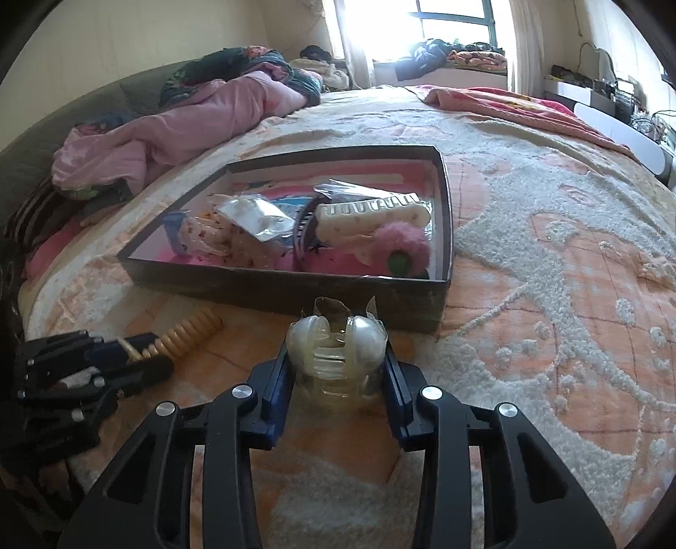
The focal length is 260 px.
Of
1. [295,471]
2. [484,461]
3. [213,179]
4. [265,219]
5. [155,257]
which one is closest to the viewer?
[484,461]

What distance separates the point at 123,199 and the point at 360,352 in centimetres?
82.1

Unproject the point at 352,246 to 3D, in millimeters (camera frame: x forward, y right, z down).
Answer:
(168, 9, -18)

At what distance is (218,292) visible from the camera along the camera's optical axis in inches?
6.56

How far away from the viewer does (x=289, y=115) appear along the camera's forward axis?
846 millimetres

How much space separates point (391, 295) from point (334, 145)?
0.403m

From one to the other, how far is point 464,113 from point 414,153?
425mm

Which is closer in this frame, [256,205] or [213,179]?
[256,205]

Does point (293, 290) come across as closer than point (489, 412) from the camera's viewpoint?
No

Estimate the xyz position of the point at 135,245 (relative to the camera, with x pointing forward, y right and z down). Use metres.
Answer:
(0.224, -0.225, -0.034)

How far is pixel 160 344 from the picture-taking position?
0.128 m

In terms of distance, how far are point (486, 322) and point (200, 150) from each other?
86.6cm

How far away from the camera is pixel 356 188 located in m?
0.205

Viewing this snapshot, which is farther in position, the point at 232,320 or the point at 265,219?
the point at 265,219

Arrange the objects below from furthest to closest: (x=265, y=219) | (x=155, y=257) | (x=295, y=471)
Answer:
(x=155, y=257), (x=265, y=219), (x=295, y=471)

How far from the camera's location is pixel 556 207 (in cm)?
20.5

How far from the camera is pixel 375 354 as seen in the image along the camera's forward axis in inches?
3.71

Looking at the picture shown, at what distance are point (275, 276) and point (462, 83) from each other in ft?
9.319

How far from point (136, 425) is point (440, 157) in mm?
341

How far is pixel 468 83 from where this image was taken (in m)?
1.823

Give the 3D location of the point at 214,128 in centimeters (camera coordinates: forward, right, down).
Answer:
(66.6, -38.9, -46.5)

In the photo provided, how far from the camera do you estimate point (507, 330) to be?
0.126 m

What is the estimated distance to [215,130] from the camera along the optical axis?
672 millimetres
